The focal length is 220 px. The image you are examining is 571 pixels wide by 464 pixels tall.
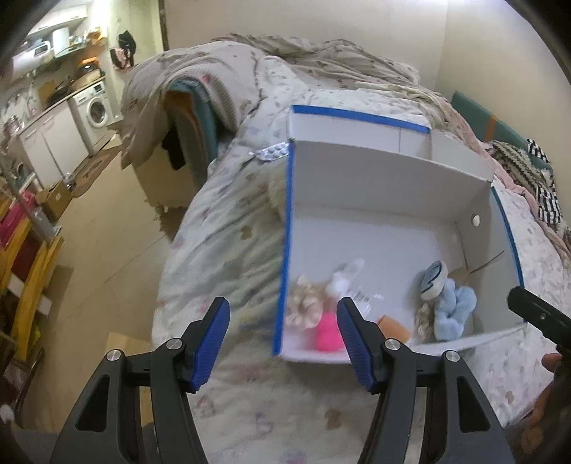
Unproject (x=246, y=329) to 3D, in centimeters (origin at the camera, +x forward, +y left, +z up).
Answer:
(25.8, 4.6, -10.9)

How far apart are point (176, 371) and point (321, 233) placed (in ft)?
0.933

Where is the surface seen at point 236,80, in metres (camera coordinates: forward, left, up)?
(0.445, 0.121, 0.418)

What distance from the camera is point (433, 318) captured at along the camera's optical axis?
0.245 meters

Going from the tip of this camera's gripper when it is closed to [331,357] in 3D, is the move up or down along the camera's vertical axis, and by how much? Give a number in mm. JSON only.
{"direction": "down", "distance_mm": 51}

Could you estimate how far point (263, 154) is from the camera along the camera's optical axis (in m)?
0.499

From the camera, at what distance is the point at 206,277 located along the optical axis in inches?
11.90

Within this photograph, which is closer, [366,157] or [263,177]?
[366,157]

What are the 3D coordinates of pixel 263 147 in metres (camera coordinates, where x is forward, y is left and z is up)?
(0.511, 0.048, 0.237)

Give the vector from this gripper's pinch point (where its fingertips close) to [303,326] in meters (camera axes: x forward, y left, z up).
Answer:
(0.115, -0.024, -0.063)

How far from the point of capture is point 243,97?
0.492m

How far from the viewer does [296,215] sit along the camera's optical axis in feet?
1.106

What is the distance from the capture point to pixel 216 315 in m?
0.098

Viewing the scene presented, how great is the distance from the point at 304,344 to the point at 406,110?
1010 mm

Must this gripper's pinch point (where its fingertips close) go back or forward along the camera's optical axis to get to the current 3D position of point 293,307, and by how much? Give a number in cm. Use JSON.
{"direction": "forward", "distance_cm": 13.0}

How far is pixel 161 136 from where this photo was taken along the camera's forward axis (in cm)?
49.0

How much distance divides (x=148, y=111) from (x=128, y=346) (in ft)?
2.298

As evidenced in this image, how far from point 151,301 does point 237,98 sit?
2.650 feet

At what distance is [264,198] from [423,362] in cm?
37.6

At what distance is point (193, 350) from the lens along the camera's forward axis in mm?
72

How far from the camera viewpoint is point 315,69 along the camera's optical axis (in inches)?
39.97

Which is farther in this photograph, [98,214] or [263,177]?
[98,214]

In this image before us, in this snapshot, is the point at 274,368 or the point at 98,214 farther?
the point at 98,214

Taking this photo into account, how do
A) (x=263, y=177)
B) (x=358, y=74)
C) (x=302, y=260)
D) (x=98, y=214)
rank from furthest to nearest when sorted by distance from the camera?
(x=98, y=214), (x=358, y=74), (x=263, y=177), (x=302, y=260)

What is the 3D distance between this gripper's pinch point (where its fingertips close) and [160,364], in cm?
8.3

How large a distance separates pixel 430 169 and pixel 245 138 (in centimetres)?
42.7

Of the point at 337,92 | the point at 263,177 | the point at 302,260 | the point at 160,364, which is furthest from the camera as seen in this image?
the point at 337,92
